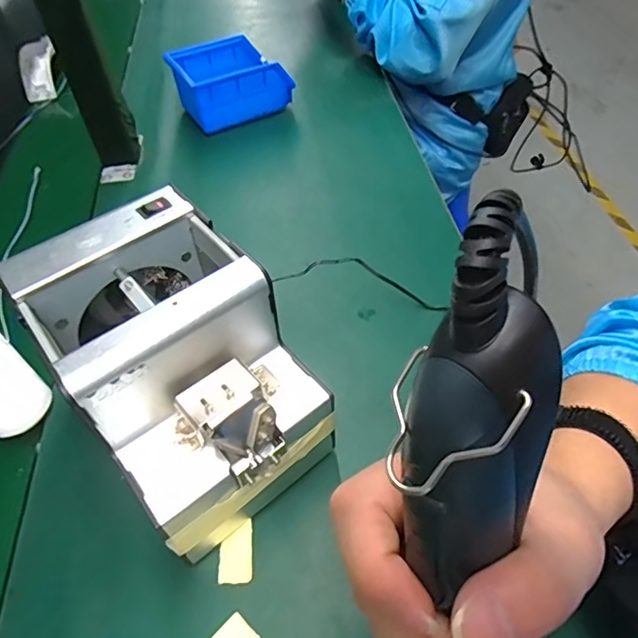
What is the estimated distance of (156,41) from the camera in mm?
893

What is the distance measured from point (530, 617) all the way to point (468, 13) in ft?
2.48

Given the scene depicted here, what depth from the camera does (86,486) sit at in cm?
36.4

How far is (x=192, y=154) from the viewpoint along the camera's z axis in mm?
628

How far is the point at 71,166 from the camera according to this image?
2.543 ft

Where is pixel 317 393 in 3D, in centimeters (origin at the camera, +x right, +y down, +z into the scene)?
(-0.1, 4.7, 32.2)

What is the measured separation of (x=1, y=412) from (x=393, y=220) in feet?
1.33

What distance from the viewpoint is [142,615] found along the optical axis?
314 millimetres

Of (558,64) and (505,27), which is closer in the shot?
(505,27)

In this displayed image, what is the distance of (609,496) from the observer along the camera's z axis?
222 mm

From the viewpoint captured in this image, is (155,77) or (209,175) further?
(155,77)

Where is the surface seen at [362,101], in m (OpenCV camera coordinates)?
(0.060, -0.303, 0.707)

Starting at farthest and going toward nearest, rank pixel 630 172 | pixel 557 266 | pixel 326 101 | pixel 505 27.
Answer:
1. pixel 630 172
2. pixel 557 266
3. pixel 505 27
4. pixel 326 101

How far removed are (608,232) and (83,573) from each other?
1.73 metres

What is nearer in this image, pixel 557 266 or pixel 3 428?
pixel 3 428

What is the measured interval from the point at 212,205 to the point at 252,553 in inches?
14.41

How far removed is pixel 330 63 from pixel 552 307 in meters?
1.03

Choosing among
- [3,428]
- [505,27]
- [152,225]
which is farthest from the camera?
[505,27]

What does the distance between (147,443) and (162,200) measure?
0.519 ft

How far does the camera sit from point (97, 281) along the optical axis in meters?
0.33

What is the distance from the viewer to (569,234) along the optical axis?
5.114 ft

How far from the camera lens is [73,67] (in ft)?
1.76

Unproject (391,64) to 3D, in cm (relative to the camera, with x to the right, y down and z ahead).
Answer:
(10.3, -36.3, 72.7)
